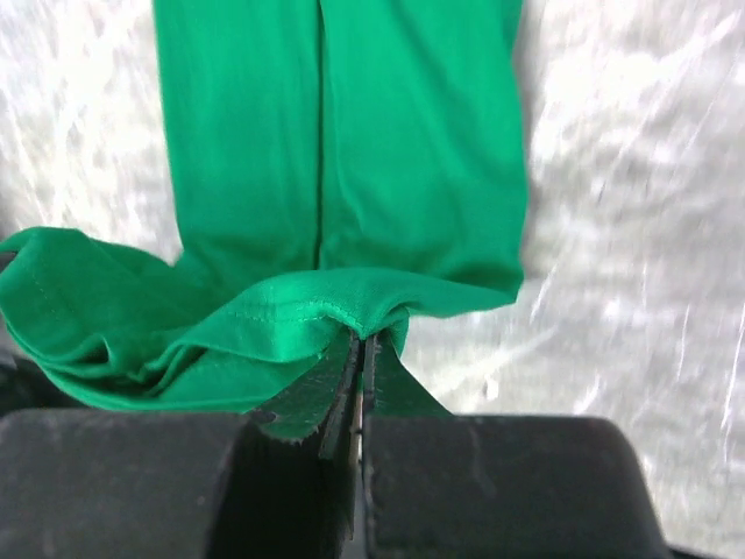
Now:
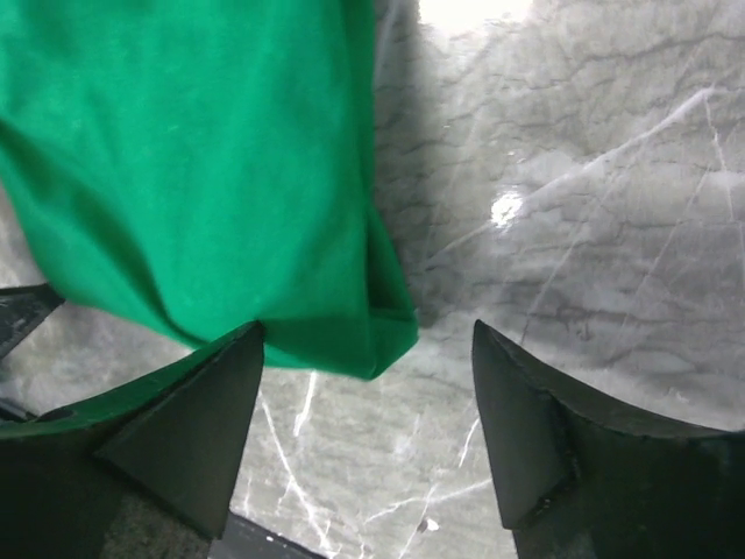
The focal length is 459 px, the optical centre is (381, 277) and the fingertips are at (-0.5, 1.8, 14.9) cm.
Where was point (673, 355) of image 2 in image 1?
[705, 195]
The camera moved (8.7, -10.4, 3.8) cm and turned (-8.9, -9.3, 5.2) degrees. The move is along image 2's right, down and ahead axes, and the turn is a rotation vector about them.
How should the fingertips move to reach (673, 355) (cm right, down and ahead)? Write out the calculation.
Match in image 1: (705, 195)
Lens distortion: small
Corrected for the turn = (705, 195) rotated by (8.9, 9.3, -5.2) degrees = (839, 61)
Parallax in y = 61 − 355 = -294 px
Pixels from centre = 61 − 277 = -216 px
Depth = (focal length × move down − pixels from centre × move ahead) / parallax = (459 × (-10.4) − (-216) × 3.8) / (-294) = (-4773.6 − (-820.8)) / (-294) = -3952.8 / (-294) = 13.4 cm
Right of the camera = (x − centre x) × depth / focal length = (673 − 381) × 13.4 / 459 = 8.5 cm
Down from the camera = (y − centre y) × depth / focal length = (355 − 277) × 13.4 / 459 = 2.3 cm
Offset = (right, down, depth) − fingertips = (8.5, 2.3, 13.4) − (-0.5, 1.8, 14.9) = (9.0, 0.5, -1.5) cm
Between the fingers? no
